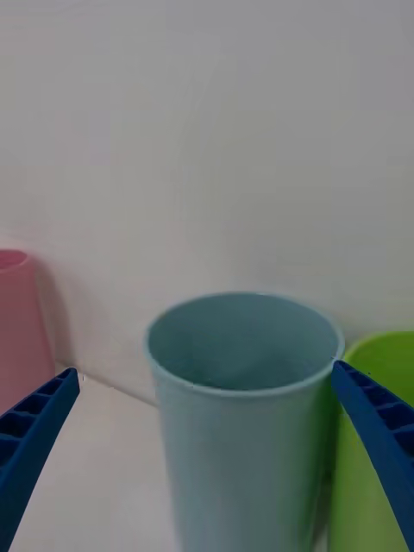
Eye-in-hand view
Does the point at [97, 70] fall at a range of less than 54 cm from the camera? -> yes
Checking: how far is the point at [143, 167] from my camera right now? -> The photo places the point at [143, 167] at a depth of 38.9 cm.
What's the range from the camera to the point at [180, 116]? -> Looking through the camera, the point at [180, 116] is about 34.5 cm away.
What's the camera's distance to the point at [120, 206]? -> From the viewpoint of this photo, the point at [120, 206] is 42.6 cm away.
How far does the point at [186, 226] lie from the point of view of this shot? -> The point at [186, 226] has a depth from the camera of 38.4 cm.
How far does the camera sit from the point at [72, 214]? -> The range from the camera to the point at [72, 214] is 47.6 cm.
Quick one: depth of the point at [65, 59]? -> The photo places the point at [65, 59] at a depth of 39.5 cm.
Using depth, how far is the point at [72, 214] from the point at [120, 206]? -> Straight-line distance, the point at [72, 214] to the point at [120, 206]: 9.3 cm.
